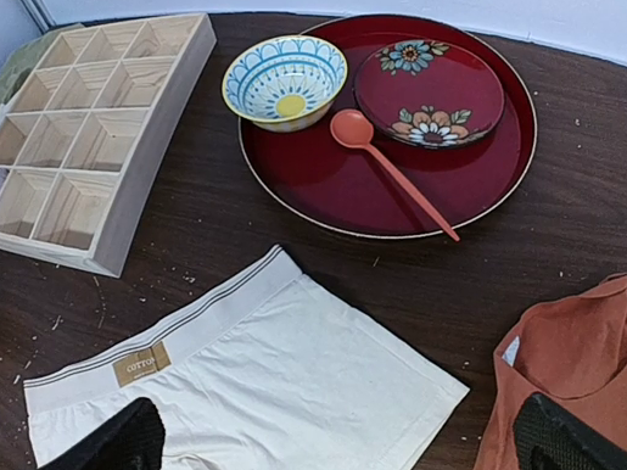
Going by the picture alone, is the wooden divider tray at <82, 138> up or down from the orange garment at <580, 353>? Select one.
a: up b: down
a
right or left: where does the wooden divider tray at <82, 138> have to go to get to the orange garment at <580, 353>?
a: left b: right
b
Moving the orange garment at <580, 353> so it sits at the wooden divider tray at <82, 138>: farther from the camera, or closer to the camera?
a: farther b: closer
a
